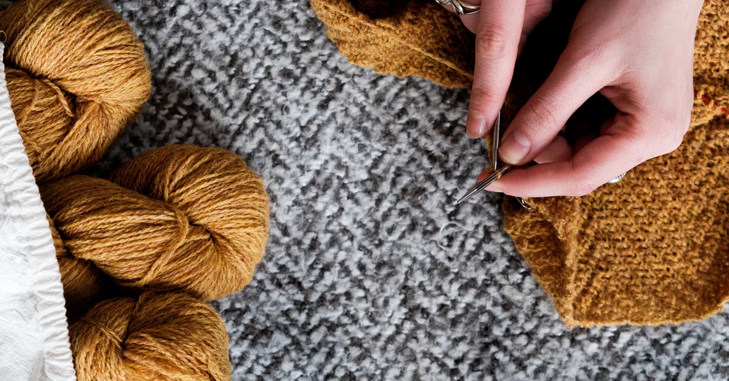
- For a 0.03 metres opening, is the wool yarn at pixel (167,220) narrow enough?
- no
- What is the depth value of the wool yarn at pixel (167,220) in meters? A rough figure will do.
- 0.40 metres
